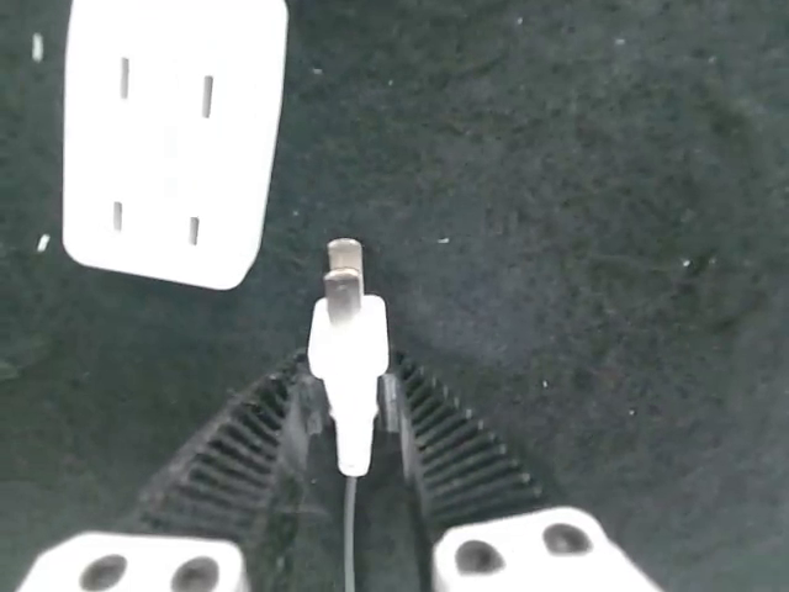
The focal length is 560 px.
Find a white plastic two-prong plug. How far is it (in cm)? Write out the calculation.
Position in the image: (349, 336)
Endpoints: (348, 239), (348, 475)
Span in the image = 475 - 239 = 236 px
Actual span ≈ 5.0 cm
Distance from the camera = focal length * actual span / span in the image = 560 * 5.0 / 236 = 11.9 cm
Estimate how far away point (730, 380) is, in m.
0.131
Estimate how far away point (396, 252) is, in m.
0.115
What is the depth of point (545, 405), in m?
0.131
